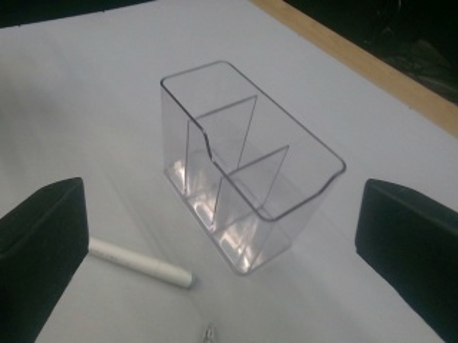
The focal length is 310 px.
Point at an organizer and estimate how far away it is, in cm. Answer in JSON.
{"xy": [251, 169], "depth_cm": 21.2}
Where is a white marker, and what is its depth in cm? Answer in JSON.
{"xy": [103, 250], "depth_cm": 24.2}
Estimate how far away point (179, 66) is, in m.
0.419
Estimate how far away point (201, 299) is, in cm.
23.0
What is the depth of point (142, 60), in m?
0.422
